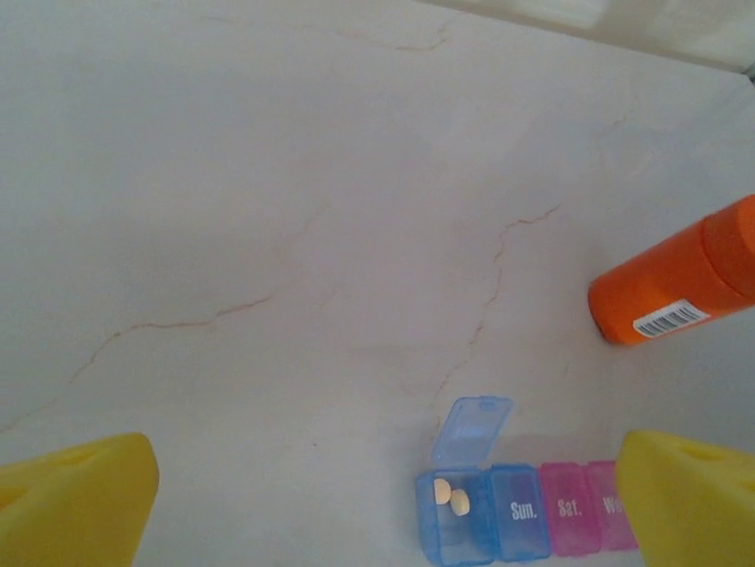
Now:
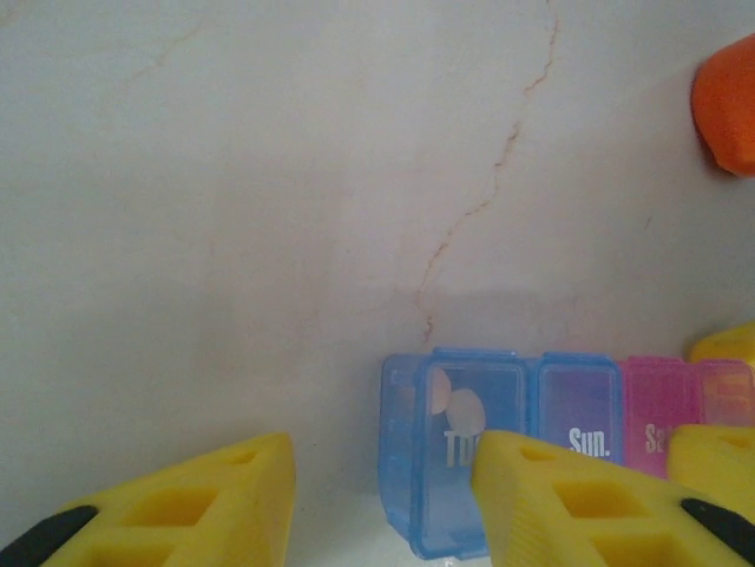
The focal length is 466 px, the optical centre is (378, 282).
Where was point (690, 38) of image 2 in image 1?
[584, 268]
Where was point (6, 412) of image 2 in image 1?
[269, 442]
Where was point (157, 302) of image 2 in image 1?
[321, 402]
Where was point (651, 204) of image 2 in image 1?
[567, 360]
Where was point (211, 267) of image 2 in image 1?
[342, 388]
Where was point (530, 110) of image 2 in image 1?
[488, 314]
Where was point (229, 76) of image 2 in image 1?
[349, 309]
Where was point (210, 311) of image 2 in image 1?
[342, 407]
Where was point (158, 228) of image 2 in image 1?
[322, 371]
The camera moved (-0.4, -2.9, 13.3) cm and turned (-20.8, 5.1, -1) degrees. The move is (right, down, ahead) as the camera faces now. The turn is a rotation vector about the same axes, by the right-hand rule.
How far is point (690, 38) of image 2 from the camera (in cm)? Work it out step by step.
Same point in image 1: (584, 268)
Lens distortion: small
With the camera's turn undone = (584, 268) rotated by (20.8, -5.1, 1) degrees = (551, 96)
Shift in x = 551 − 690 = -139 px
Pixels from centre = 551 − 378 = 173 px
Depth = (focal length × move right − pixels from centre × move ahead) / shift = (466 × (-0.4) − 173 × 13.3) / (-139) = (-186.4 − 2300.9) / (-139) = -2487.3 / (-139) = 17.9 cm
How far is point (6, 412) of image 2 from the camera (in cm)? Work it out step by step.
Same point in image 1: (269, 442)
Lens distortion: small
With the camera's turn undone = (269, 442) rotated by (20.8, -5.1, 1) degrees = (230, 266)
Shift in x = 230 − 6 = 224 px
Pixels from centre = 230 − 378 = -148 px
Depth = (focal length × move right − pixels from centre × move ahead) / shift = (466 × (-0.4) − (-148) × 13.3) / 224 = (-186.4 − (-1968.4)) / 224 = 1782 / 224 = 8.0 cm
